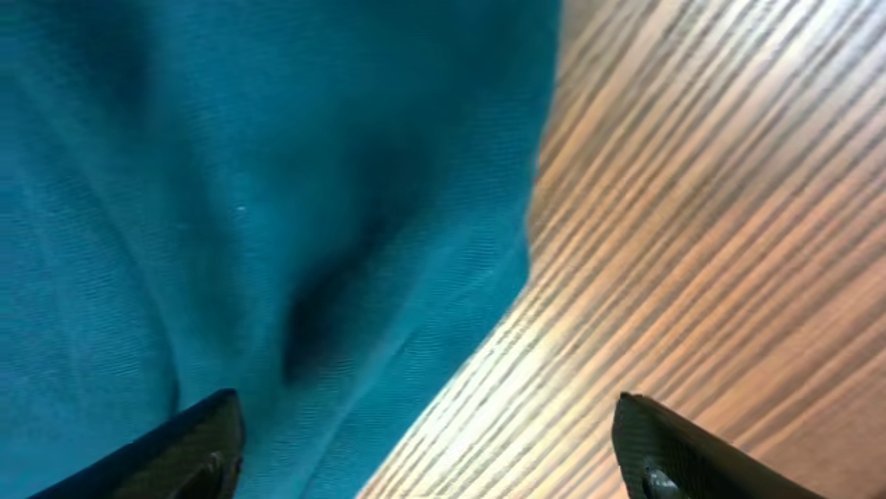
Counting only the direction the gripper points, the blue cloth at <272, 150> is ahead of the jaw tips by 0.034m.
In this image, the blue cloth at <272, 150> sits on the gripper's left.
